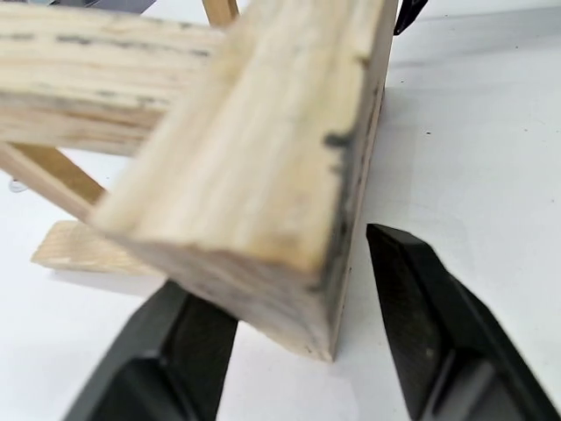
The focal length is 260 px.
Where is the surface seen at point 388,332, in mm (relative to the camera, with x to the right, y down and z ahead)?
(29, 33, 80)

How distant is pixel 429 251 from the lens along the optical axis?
7.0 centimetres

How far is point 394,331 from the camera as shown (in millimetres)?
76

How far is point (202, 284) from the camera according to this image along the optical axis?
0.060 meters

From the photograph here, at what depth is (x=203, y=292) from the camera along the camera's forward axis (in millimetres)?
63

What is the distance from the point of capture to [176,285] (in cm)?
6.4

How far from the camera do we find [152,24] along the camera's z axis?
70 mm

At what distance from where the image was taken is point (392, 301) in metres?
0.077

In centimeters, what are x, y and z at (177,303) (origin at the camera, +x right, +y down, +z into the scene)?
(-2.6, 1.8, 6.0)

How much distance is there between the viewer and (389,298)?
78mm

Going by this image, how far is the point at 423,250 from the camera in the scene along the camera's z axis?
0.070 m
